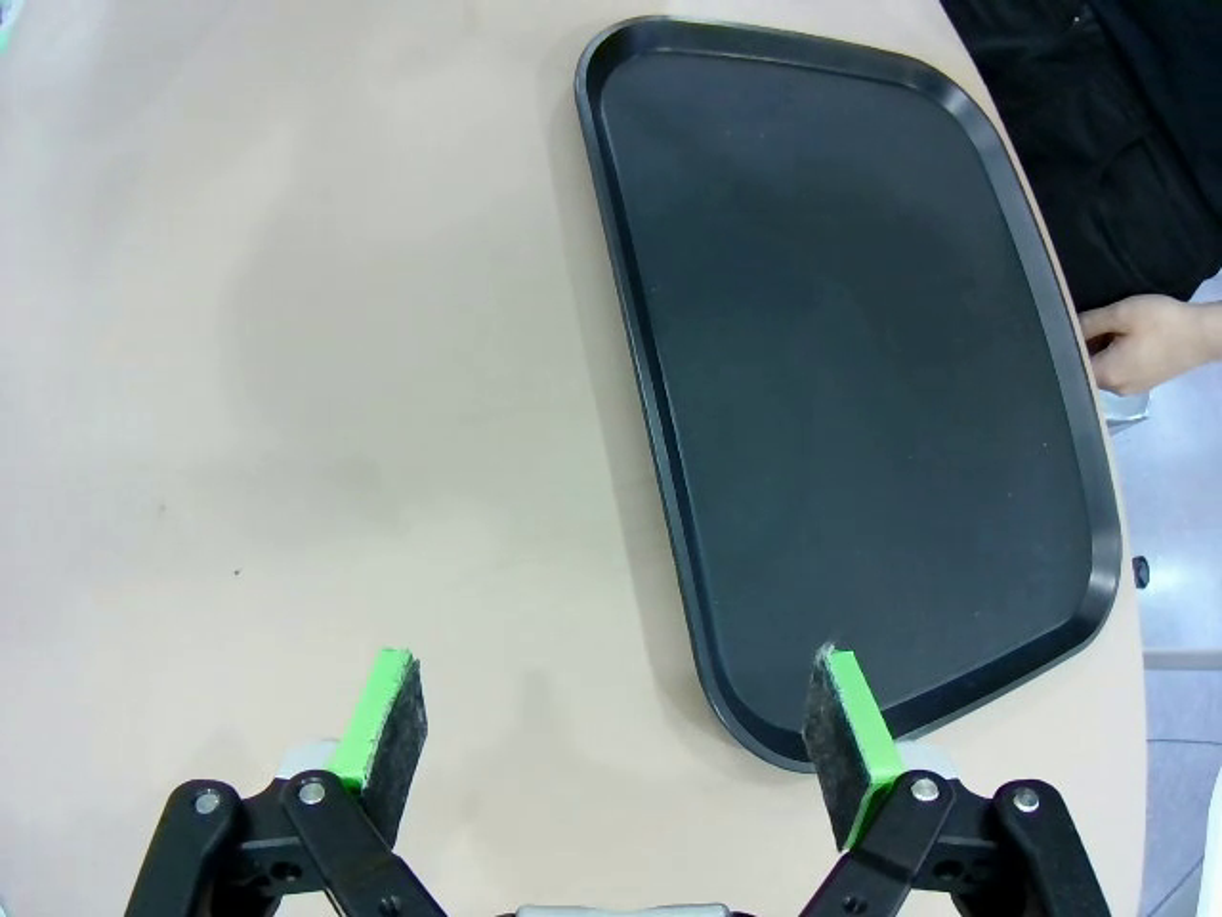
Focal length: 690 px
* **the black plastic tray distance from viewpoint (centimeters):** 28.7
